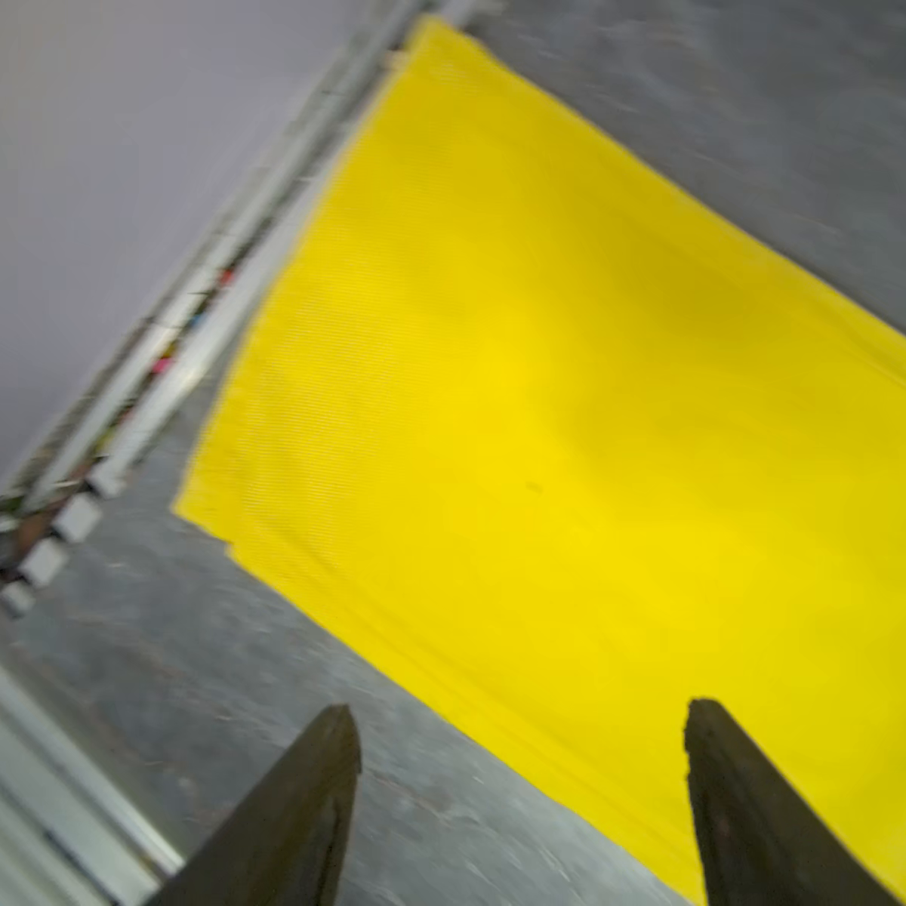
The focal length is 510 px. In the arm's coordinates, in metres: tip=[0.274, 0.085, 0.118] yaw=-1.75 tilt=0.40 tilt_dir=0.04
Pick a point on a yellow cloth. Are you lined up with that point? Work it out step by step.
Yellow cloth: pixel (604, 476)
Spot straight below the gripper: (529, 559)
Offset right in the image ≈ 0.029 m
Offset up in the image ≈ 0.032 m
Image right, in the arm's axes = (cos(yaw), sin(yaw)) = (cos(-1.75), sin(-1.75)) = (-0.178, -0.984)
Image up, in the arm's axes = (-sin(yaw), cos(yaw)) = (0.984, -0.178)
Move = offset right × image right + offset up × image up = 0.029 × (-0.178, -0.984) + 0.032 × (0.984, -0.178) = (0.026, -0.034) m
Target = tip + move = (0.274, 0.085) + (0.026, -0.034) = (0.300, 0.051) m
Length of the move = √(0.026² + (-0.034)²) = 0.043 m
Lined up (within 0.02 m)? 0.043 ≥ 0.02, so no
